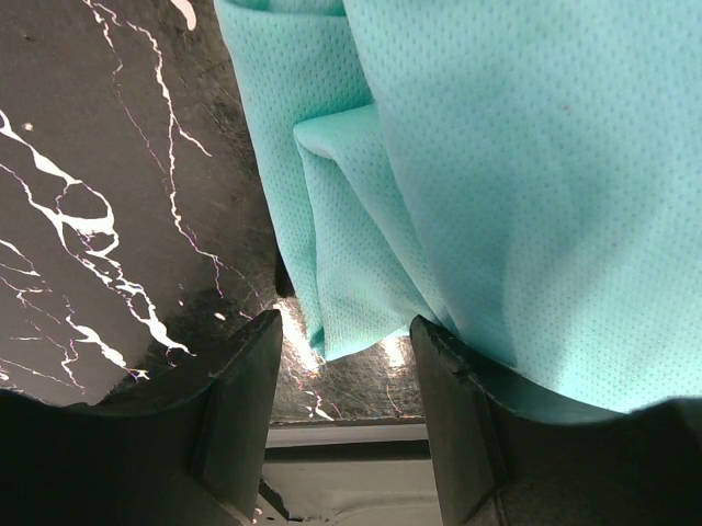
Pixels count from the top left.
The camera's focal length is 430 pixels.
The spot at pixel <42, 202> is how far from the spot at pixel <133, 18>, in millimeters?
Best guess: 71 millimeters.
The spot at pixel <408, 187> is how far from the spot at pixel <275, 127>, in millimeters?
Best guess: 35 millimeters.
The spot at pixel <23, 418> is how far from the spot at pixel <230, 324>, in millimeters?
Best guess: 130 millimeters.
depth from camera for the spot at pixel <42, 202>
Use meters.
Looks like 0.133 meters.
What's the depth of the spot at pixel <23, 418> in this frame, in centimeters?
About 3.8 centimeters from the camera.
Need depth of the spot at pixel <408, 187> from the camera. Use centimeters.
Looks like 9.8 centimeters.
